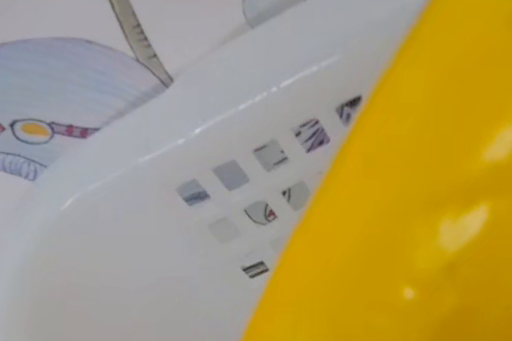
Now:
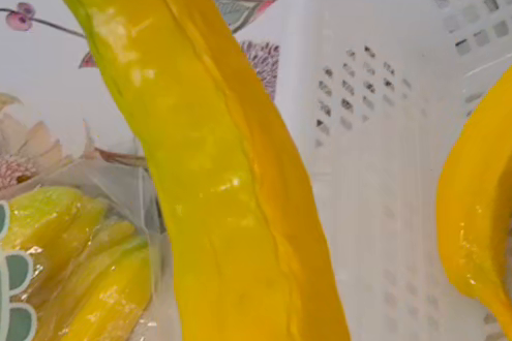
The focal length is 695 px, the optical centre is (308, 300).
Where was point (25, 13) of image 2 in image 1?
out of view
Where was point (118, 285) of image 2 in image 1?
out of view
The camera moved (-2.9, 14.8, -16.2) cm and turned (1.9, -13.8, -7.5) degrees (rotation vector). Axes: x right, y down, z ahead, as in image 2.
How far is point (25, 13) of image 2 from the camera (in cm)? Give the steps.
Same point in image 1: out of view, so can't triangulate
Estimated depth: about 39.4 cm
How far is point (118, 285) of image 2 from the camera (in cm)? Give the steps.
Same point in image 1: out of view, so can't triangulate
Estimated depth: about 44.5 cm
